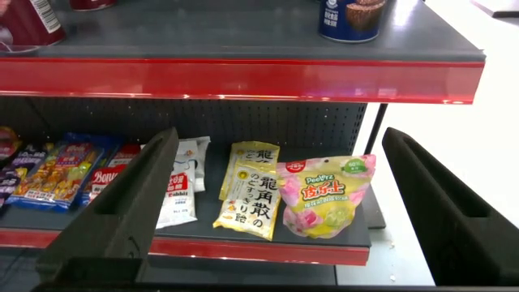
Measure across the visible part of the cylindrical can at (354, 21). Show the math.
Real span ≈ 5.8 cm
Edge pixels: (319, 21), (379, 21)
Apparent span = 379 − 319 = 60 px
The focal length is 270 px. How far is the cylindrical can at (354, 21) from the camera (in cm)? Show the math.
Distance = focal length × real span / apparent span = 270 × 5.8 / 60 = 26.1 cm
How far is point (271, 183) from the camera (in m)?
0.648
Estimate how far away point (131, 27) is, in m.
0.328
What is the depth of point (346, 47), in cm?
26.7
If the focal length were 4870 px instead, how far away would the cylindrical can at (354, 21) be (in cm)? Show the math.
Distance = focal length × real span / apparent span = 4870 × 5.8 / 60 = 470.8 cm
